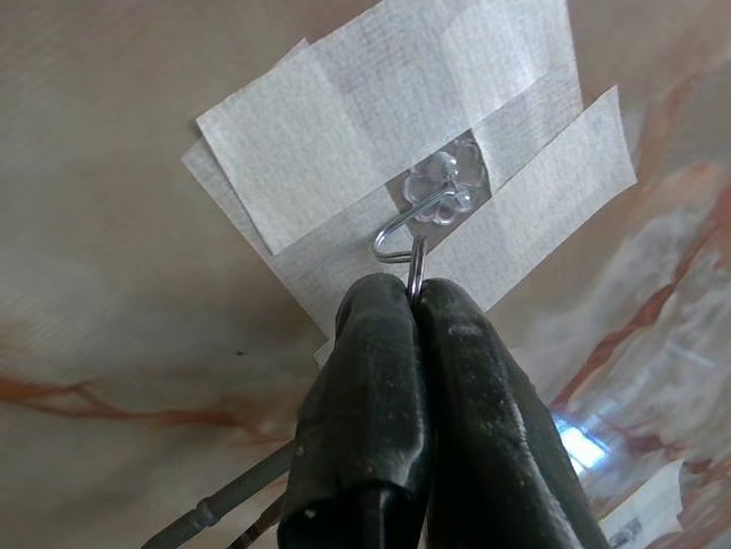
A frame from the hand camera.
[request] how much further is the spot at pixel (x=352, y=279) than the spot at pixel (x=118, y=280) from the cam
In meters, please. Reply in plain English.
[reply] Around 0.024 m deeper.
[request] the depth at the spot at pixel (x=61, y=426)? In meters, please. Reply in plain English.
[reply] It's about 0.106 m away.
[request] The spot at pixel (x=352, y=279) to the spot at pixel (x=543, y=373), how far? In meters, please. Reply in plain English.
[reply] About 0.096 m, straight-line.
